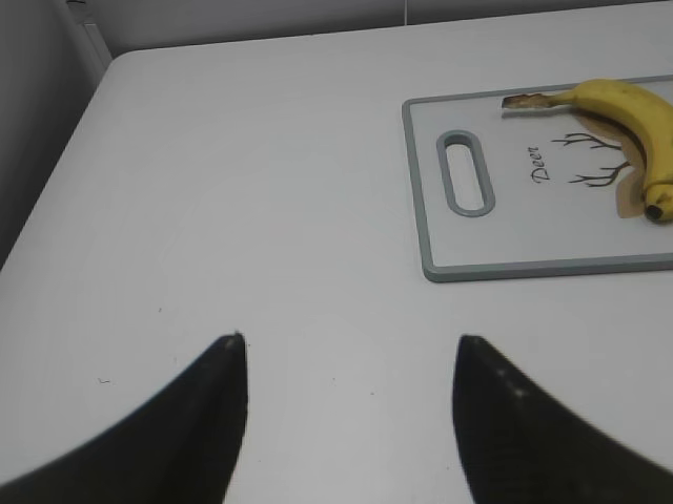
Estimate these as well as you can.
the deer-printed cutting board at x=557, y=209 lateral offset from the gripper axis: right: 176mm
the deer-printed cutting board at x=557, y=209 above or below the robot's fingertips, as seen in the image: above
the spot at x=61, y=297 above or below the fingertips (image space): above
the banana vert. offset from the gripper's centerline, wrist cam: up: 15mm
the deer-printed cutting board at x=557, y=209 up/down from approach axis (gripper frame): down: 56mm
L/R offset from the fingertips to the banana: right: 260mm
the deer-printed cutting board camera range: 426mm
